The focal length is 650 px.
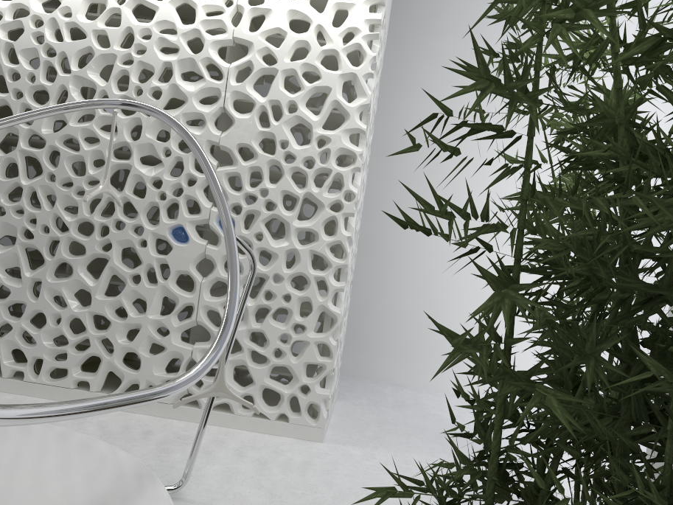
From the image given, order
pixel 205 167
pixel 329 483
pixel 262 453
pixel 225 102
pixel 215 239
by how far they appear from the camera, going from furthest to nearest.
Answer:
pixel 215 239 > pixel 225 102 > pixel 262 453 > pixel 329 483 > pixel 205 167

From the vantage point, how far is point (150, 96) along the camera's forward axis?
4.60 metres

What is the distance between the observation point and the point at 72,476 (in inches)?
121

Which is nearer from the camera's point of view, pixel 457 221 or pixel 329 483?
pixel 329 483

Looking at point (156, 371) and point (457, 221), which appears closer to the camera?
point (156, 371)

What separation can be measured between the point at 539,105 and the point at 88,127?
11.4 ft

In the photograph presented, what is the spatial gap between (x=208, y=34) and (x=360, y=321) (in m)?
3.33

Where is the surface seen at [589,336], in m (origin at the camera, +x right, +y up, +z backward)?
(0.58, -0.19, -1.48)

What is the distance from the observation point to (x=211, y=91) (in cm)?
458

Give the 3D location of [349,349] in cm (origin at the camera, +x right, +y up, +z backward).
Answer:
(14, -101, -678)

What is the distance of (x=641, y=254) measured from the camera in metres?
1.71

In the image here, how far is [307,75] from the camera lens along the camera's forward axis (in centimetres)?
565

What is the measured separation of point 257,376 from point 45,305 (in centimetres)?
160

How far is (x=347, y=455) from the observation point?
14.3ft

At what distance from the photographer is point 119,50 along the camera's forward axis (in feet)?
15.1

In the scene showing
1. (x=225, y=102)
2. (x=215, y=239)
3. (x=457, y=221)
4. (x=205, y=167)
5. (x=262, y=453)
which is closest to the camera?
(x=205, y=167)

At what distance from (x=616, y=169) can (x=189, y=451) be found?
10.7 ft

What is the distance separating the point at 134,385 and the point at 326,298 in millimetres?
1688

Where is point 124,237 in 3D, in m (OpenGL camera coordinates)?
(-1.49, 0.11, -4.62)

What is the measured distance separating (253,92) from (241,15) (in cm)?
84

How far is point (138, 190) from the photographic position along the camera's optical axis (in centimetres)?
577

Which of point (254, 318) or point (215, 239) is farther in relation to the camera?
point (215, 239)

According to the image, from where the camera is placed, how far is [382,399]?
604 cm
